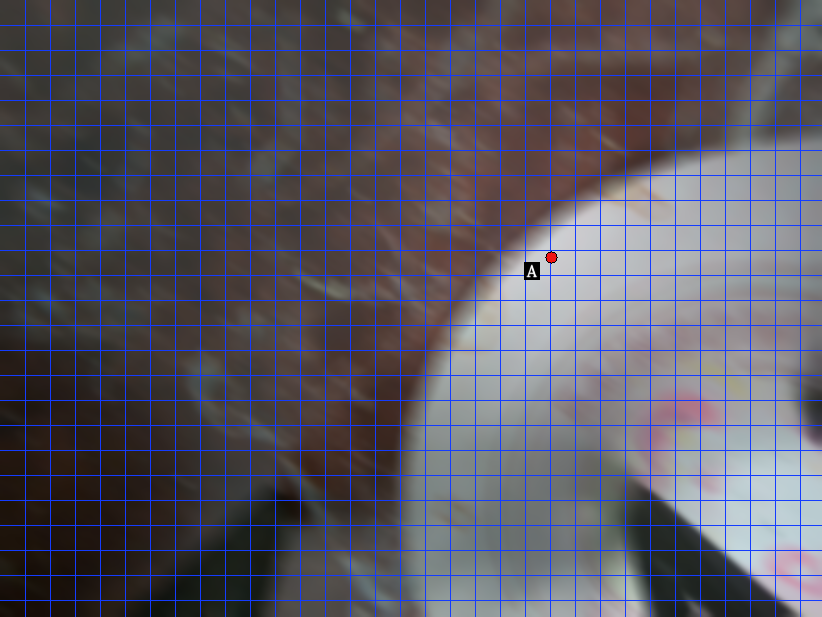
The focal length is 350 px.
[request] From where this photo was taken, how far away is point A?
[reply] 3 in
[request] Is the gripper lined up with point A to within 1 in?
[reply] no
